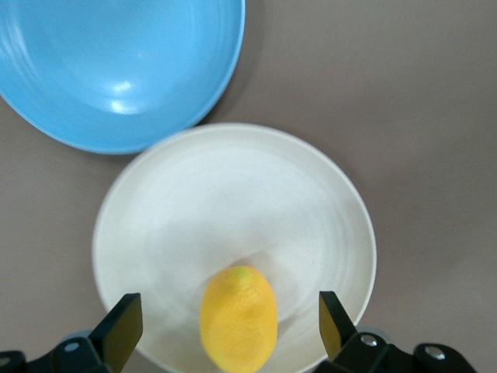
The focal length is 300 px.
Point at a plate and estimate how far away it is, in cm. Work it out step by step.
Location: (232, 193)
Edge pixels: (92, 248), (376, 248)
Apparent span = 376 - 92 = 284 px
True span ≈ 22.3 cm
Distance from the camera = focal length · true span / apparent span = 300 · 22.3 / 284 = 23.6 cm
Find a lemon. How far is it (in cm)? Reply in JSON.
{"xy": [239, 318], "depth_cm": 21.4}
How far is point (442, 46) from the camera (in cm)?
23.3
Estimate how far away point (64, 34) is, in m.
0.231
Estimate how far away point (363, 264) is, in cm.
24.3
